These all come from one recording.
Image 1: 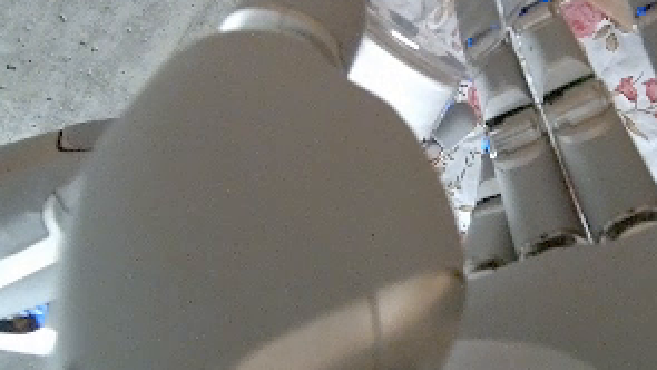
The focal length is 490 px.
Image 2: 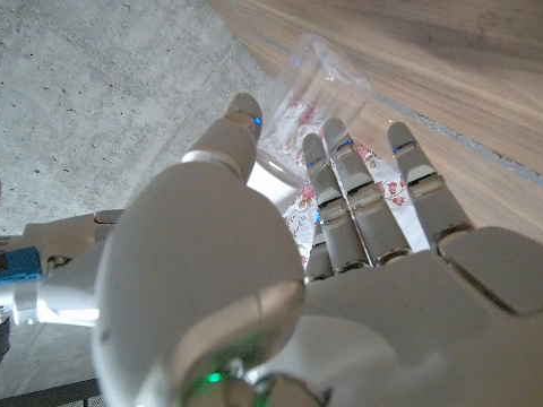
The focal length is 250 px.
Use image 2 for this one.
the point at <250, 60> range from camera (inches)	31.3
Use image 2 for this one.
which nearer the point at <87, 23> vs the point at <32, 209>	point at <87, 23>
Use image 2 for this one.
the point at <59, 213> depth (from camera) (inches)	31.2
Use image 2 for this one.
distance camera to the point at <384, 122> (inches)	14.1
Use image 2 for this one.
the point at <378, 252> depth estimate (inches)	4.1
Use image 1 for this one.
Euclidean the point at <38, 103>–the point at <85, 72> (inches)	3.0
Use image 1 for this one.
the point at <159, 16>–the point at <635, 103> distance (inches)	27.2
